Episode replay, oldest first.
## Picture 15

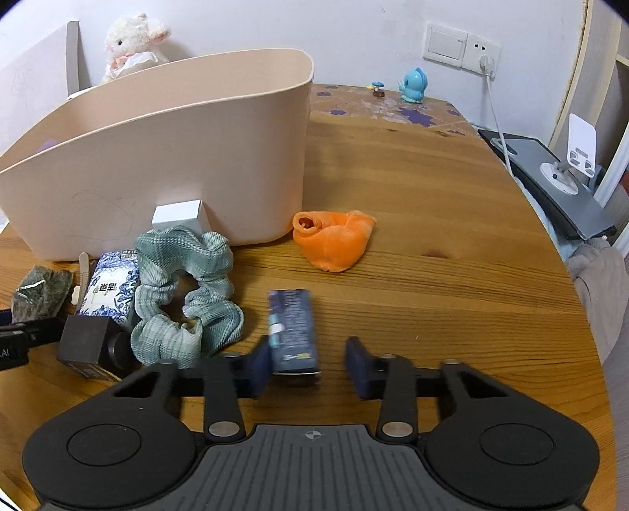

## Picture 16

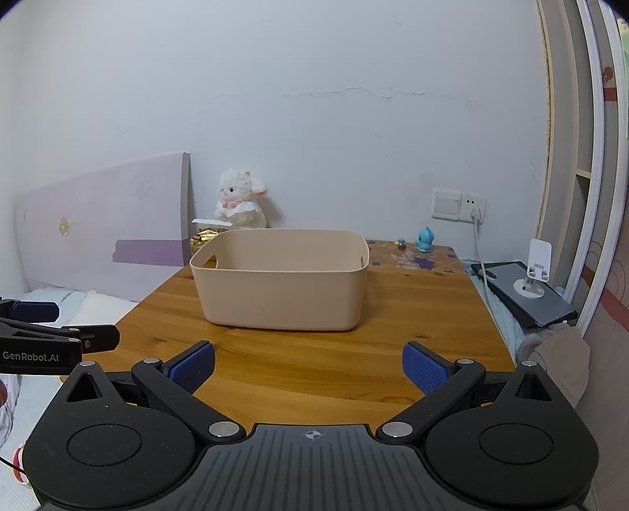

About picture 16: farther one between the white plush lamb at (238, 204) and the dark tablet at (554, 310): The white plush lamb.
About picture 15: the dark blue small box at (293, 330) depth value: 15 centimeters.
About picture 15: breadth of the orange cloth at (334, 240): 5 centimeters.
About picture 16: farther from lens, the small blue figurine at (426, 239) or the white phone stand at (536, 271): The small blue figurine.
